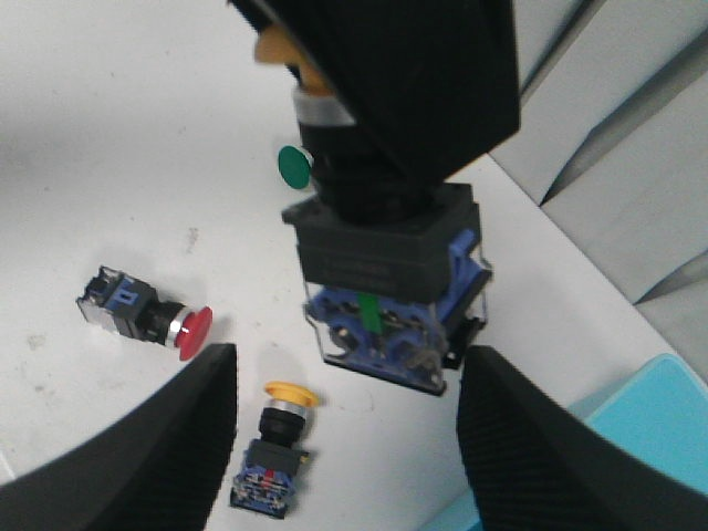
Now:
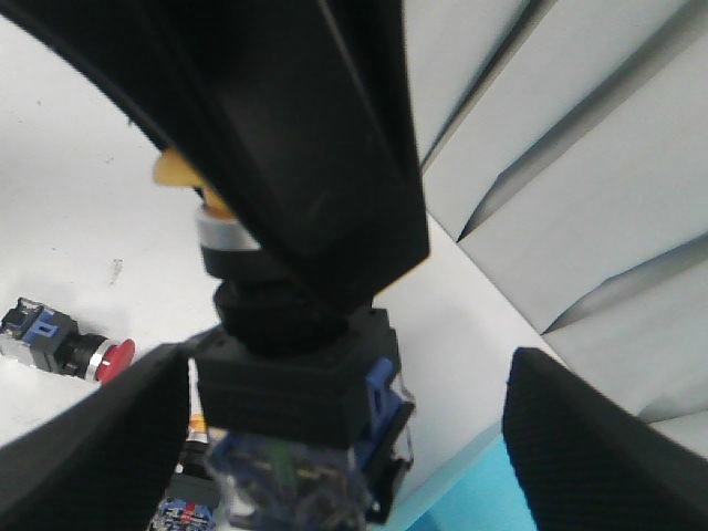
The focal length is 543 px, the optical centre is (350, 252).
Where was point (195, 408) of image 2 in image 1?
[271, 376]
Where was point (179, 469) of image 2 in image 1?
[258, 436]
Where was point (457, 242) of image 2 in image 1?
[540, 206]
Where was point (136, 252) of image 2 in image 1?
[210, 221]
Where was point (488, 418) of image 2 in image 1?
[575, 393]
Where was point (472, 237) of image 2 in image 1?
[558, 200]
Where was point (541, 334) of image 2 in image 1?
[634, 304]
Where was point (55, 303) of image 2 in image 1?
[135, 272]
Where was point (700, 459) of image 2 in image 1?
on the gripper
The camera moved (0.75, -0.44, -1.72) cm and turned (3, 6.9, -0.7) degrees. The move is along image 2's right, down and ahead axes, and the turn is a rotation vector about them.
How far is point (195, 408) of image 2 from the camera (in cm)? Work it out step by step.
Match in image 1: (271, 376)
Lens distortion: small
Without the rotation = (271, 376) rotated by (-3, -6.9, 0.7) degrees = (199, 409)
Disparity in x = 199 - 195 = 4 px, too small to triangulate
Depth: about 37.8 cm
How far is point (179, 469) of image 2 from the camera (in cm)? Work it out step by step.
Match in image 1: (258, 436)
Lens distortion: small
Without the rotation = (258, 436) rotated by (-3, -6.9, 0.7) degrees = (184, 473)
Disparity in x = 184 - 179 = 5 px, too small to triangulate
Depth: about 34.9 cm
